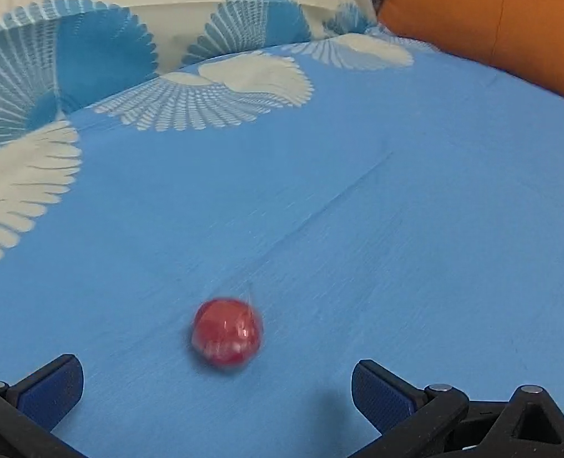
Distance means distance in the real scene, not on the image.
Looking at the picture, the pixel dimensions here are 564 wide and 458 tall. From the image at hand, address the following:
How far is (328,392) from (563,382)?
0.310 ft

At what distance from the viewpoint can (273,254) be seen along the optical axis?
17.3 cm

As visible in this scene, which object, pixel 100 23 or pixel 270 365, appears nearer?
pixel 270 365

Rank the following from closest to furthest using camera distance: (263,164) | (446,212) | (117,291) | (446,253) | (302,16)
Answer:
(117,291), (446,253), (446,212), (263,164), (302,16)

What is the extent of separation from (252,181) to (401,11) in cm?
74.5

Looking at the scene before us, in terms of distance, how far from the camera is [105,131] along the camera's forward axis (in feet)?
0.858

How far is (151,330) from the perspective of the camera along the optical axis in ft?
0.449

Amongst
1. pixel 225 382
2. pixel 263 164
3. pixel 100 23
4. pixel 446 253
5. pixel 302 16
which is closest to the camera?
pixel 225 382

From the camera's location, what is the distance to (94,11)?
0.347 metres

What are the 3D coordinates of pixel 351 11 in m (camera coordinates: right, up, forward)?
(0.144, 0.410, 0.704)

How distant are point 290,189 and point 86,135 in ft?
0.496

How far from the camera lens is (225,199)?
20.2 centimetres

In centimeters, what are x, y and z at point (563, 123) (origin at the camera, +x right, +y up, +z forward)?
(30.4, 11.6, 35.9)

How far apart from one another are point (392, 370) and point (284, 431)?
4.2cm

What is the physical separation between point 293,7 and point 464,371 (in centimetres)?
58.7

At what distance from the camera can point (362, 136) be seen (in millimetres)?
270

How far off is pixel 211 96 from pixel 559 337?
28.7 cm

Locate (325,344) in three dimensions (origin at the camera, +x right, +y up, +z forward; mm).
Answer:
(15, -39, 137)

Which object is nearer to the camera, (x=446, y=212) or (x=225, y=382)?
(x=225, y=382)

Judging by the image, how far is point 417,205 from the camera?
20.8cm

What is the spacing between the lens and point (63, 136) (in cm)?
25.7

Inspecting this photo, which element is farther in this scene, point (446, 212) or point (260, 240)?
point (446, 212)

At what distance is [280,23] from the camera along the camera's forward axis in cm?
55.0
